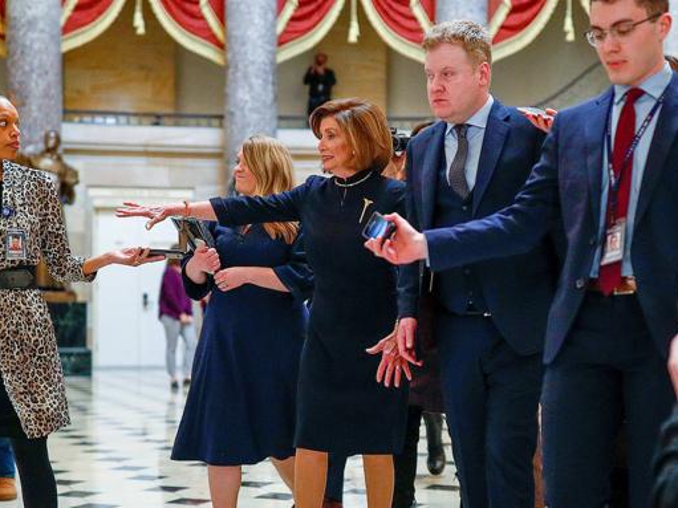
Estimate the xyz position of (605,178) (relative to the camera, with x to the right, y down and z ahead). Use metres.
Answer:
(0.63, -0.18, 3.06)

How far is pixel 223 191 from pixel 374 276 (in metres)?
16.3

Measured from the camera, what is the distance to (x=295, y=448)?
515 cm

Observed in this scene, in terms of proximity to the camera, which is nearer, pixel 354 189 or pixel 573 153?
pixel 573 153

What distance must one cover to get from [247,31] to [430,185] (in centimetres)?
1555

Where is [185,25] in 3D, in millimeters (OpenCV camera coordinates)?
(-2221, -3294, 18807)

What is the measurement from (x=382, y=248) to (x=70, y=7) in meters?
16.0

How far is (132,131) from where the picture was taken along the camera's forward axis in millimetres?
20828

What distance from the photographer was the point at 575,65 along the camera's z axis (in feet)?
74.4

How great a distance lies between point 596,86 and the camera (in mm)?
22058

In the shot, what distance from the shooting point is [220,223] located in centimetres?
468

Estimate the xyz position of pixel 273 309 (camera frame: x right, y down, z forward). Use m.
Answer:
(-0.26, 0.23, 5.29)

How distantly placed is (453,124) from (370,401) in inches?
44.7

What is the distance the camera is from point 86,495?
675 centimetres

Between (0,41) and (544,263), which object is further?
(0,41)

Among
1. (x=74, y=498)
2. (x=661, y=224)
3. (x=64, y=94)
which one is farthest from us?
(x=64, y=94)

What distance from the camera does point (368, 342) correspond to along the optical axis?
14.9 feet

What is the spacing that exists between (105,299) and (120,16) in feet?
16.2

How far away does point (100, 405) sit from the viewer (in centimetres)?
1334

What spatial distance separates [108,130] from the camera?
20.7 m

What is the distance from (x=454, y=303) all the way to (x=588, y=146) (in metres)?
0.82

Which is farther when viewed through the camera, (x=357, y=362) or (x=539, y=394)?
(x=357, y=362)

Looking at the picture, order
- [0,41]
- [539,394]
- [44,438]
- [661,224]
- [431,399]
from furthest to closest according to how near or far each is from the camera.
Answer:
1. [0,41]
2. [431,399]
3. [44,438]
4. [539,394]
5. [661,224]
